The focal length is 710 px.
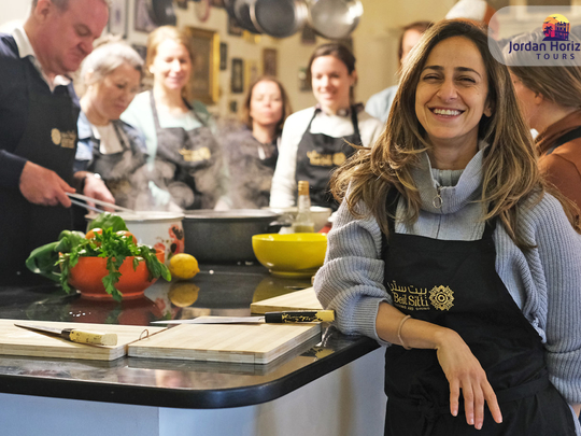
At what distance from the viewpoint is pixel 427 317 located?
1.19m

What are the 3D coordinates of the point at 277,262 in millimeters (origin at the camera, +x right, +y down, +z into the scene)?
(-36, 118, 1898)

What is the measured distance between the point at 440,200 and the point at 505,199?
0.34 feet

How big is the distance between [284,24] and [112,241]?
6.47 feet

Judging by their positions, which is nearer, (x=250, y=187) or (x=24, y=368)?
(x=24, y=368)

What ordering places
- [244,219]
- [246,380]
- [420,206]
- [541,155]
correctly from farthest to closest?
[244,219] > [541,155] > [420,206] > [246,380]

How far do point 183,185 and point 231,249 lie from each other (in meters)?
0.78

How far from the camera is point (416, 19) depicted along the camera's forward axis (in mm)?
3374

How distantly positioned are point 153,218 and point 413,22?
79.6 inches

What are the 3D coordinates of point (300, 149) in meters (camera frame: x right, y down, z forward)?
(0.05, -0.31, 3.20)

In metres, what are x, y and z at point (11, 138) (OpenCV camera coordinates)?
(-0.82, -0.23, 2.09)

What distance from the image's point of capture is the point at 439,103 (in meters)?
1.22

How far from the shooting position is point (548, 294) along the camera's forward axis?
1180mm

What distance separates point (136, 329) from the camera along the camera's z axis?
1.20 m

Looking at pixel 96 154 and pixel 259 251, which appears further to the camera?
pixel 96 154

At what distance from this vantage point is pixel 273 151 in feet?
10.6

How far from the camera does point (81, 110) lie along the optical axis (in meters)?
2.42

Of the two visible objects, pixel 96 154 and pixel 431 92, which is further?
pixel 96 154

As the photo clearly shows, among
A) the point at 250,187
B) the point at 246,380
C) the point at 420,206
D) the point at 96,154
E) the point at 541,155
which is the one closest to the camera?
the point at 246,380

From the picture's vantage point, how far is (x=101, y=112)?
2.54 meters

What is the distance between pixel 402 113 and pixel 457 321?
0.39 metres

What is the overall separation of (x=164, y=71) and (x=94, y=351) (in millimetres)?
1904

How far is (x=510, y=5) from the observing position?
17.8 feet
